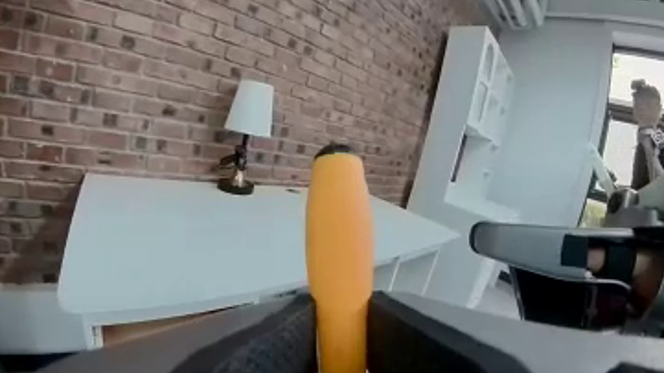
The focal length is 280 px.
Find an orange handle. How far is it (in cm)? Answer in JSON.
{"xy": [339, 276], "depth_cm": 9.5}
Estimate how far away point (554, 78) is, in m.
2.293
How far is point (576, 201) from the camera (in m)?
2.102
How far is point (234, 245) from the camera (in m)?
0.589
